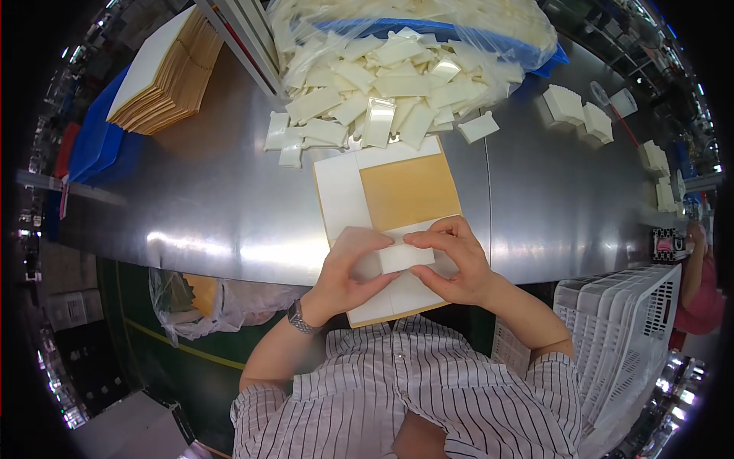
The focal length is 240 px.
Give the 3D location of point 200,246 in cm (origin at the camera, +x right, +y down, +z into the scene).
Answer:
(-33.1, 2.2, 36.8)

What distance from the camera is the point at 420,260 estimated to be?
30.1 centimetres

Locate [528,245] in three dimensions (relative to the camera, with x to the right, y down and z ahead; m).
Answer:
(0.278, 0.018, 0.355)

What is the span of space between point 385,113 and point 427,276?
255 mm

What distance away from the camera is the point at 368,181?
0.365m

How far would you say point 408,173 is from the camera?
0.362 m

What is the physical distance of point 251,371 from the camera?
0.311 meters

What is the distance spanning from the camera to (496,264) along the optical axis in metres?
0.357

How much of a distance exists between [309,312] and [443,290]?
0.185 m

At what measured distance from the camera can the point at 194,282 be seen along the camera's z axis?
0.864 metres

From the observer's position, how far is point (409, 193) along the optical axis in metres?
0.362

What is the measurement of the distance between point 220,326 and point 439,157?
2.413ft

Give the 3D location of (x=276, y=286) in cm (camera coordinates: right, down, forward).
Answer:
(-33.7, 18.1, 77.2)

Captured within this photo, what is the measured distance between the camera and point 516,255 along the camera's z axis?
35.6cm

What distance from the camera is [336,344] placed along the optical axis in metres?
0.451

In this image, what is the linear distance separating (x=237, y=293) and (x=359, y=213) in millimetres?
508
